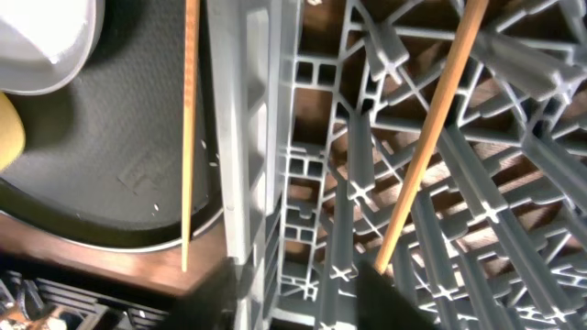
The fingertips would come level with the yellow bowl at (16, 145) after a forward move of 165 millimetres.
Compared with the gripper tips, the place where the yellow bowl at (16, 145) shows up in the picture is higher.
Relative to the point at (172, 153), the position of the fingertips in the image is lower.
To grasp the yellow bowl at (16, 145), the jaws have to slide left.
